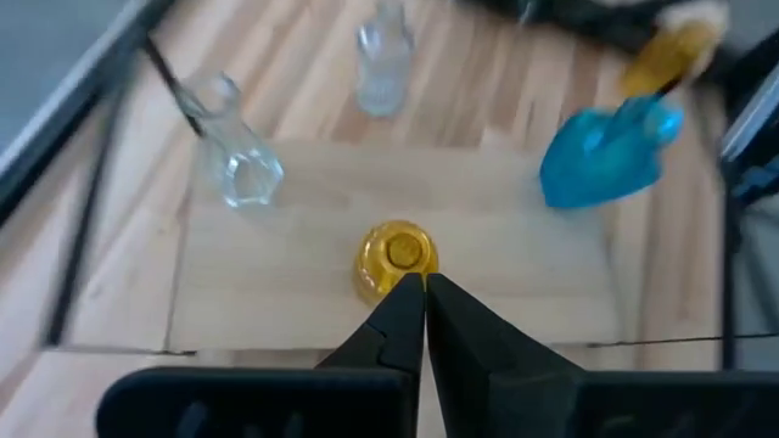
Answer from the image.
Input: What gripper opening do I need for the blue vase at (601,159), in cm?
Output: About 7.7 cm, judging by the image.
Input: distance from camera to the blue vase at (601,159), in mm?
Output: I'd estimate 329 mm.
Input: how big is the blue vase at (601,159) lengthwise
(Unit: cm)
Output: Roughly 11.9 cm.
